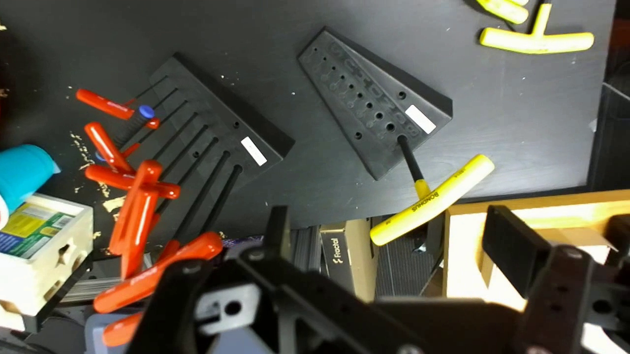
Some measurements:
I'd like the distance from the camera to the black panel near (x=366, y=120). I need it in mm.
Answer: The depth of the black panel near (x=366, y=120) is 474 millimeters.
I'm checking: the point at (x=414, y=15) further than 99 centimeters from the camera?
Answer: nope
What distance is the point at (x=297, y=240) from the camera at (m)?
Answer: The camera is separated from the point at (x=297, y=240) by 0.652 meters.
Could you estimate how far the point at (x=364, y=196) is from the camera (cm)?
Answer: Relative to the camera, the point at (x=364, y=196) sits at a depth of 57.6 centimeters.
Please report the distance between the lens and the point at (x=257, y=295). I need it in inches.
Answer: The camera sees the point at (x=257, y=295) at a depth of 4.5 inches.
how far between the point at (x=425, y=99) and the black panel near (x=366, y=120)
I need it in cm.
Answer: The straight-line distance between the point at (x=425, y=99) and the black panel near (x=366, y=120) is 7.7 centimeters.
